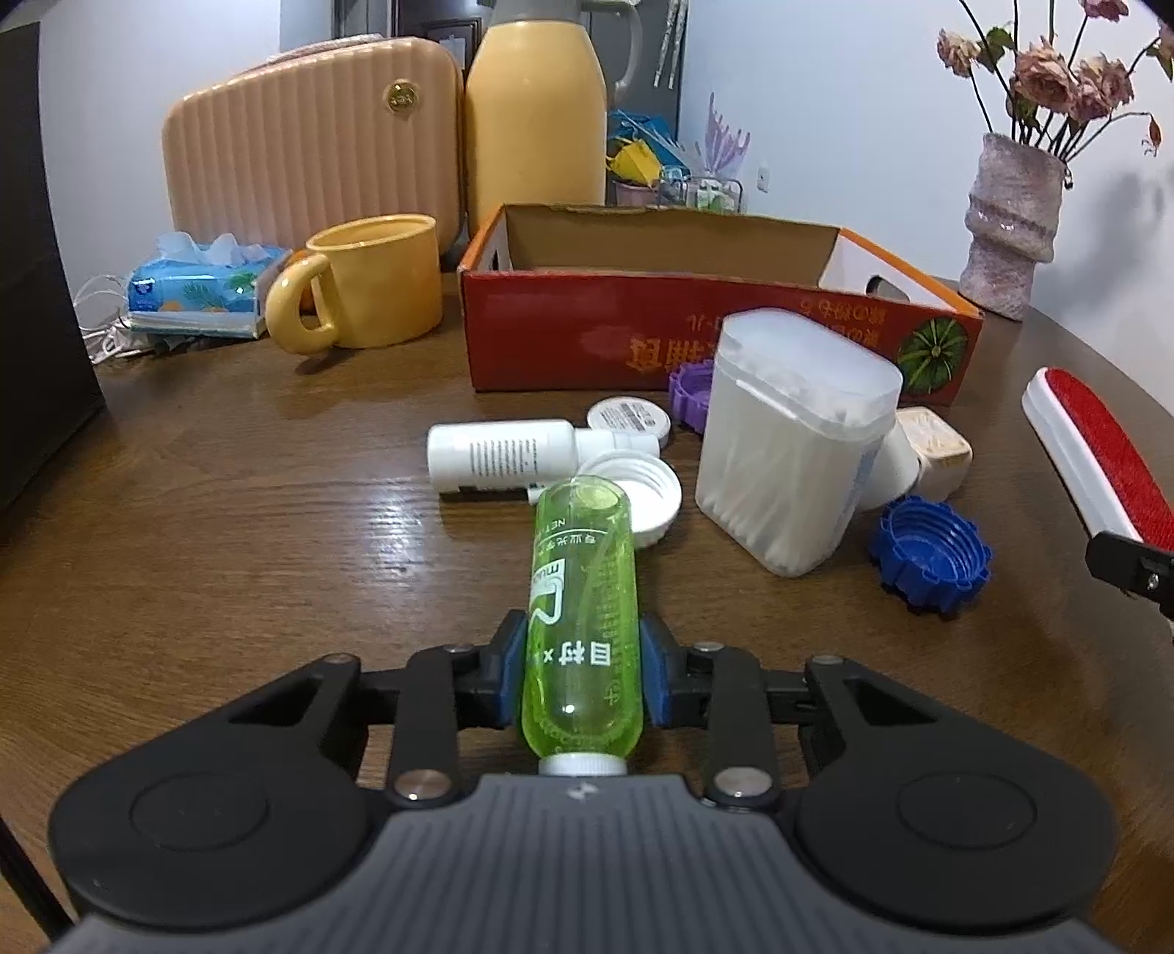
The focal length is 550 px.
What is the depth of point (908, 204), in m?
0.944
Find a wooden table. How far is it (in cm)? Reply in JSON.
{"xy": [221, 514], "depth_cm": 21.7}
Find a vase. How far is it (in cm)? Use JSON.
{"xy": [1017, 221], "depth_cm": 45.1}
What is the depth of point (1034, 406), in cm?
19.1
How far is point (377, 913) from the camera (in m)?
0.037
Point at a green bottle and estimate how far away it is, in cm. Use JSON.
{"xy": [584, 624], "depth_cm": 13.1}
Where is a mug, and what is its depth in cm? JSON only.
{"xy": [367, 283], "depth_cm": 31.8}
